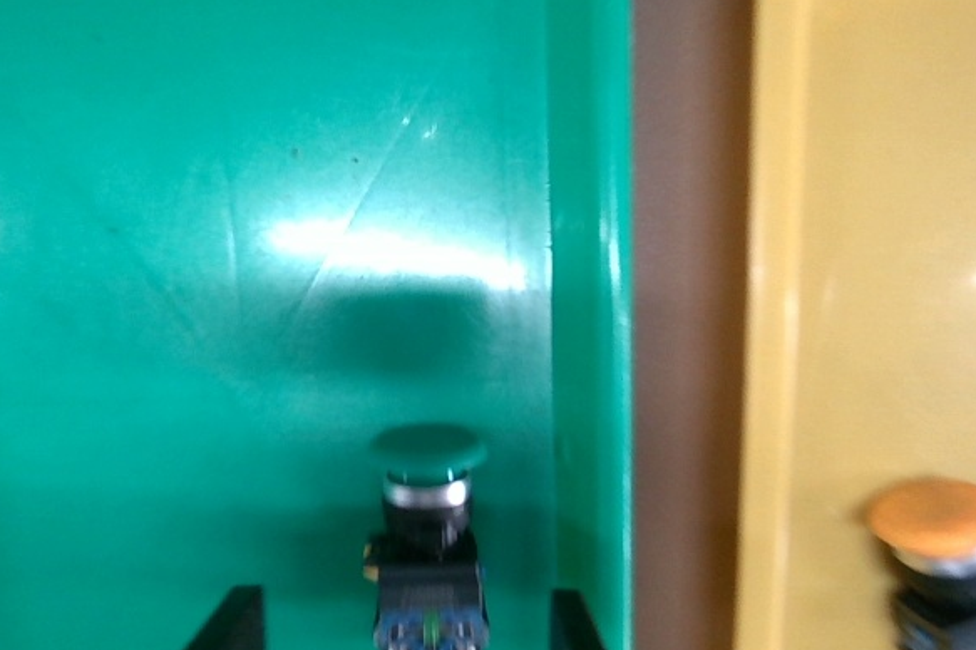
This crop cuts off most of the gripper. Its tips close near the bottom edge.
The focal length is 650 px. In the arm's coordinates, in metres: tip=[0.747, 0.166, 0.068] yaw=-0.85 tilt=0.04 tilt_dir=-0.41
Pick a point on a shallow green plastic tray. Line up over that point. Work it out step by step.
Shallow green plastic tray: pixel (243, 225)
Going straight down, the gripper lands at: (414, 560)
Gap right in the picture ≈ -0.055 m
Gap up in the picture ≈ 0.107 m
Picture right, in the arm's axes = (cos(yaw), sin(yaw)) = (cos(-0.85), sin(-0.85)) = (0.660, -0.751)
Picture up, in the arm's axes = (-sin(yaw), cos(yaw)) = (0.751, 0.660)
Move = gap right × picture right + gap up × picture up = -0.055 × (0.660, -0.751) + 0.107 × (0.751, 0.660) = (0.044, 0.112) m
Target = tip + move = (0.747, 0.166) + (0.044, 0.112) = (0.791, 0.278) m
Length of the move = √(0.044² + 0.112²) = 0.120 m
Lined up before the move (within 0.02 m)? 0.120 ≥ 0.02, so no
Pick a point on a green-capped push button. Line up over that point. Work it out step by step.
Green-capped push button: pixel (429, 454)
Going straight down, the gripper lands at: (414, 560)
Gap right in the picture ≈ 0.005 m
Gap up in the picture ≈ 0.030 m
Picture right, in the arm's axes = (cos(yaw), sin(yaw)) = (cos(-0.85), sin(-0.85)) = (0.660, -0.751)
Picture up, in the arm's axes = (-sin(yaw), cos(yaw)) = (0.751, 0.660)
Move = gap right × picture right + gap up × picture up = 0.005 × (0.660, -0.751) + 0.030 × (0.751, 0.660) = (0.026, 0.016) m
Target = tip + move = (0.747, 0.166) + (0.026, 0.016) = (0.773, 0.182) m
Length of the move = √(0.026² + 0.016²) = 0.031 m
Lined up before the move (within 0.02 m)? 0.031 ≥ 0.02, so no
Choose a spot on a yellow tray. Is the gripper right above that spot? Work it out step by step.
Yellow tray: pixel (869, 141)
Going straight down, the gripper lands at: (414, 560)
Gap right in the picture ≈ 0.155 m
Gap up in the picture ≈ 0.134 m
Picture right, in the arm's axes = (cos(yaw), sin(yaw)) = (cos(-0.85), sin(-0.85)) = (0.660, -0.751)
Picture up, in the arm's axes = (-sin(yaw), cos(yaw)) = (0.751, 0.660)
Move = gap right × picture right + gap up × picture up = 0.155 × (0.660, -0.751) + 0.134 × (0.751, 0.660) = (0.203, -0.028) m
Target = tip + move = (0.747, 0.166) + (0.203, -0.028) = (0.950, 0.138) m
Length of the move = √(0.203² + (-0.028)²) = 0.205 m
Lined up (within 0.02 m)? 0.205 ≥ 0.02, so no
